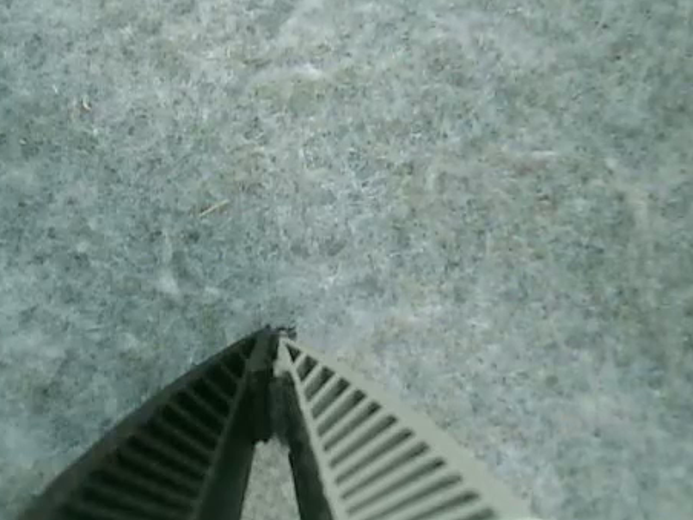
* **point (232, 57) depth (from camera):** 5.5 inches
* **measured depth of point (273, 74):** 5.5 inches
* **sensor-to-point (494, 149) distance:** 5.5 inches
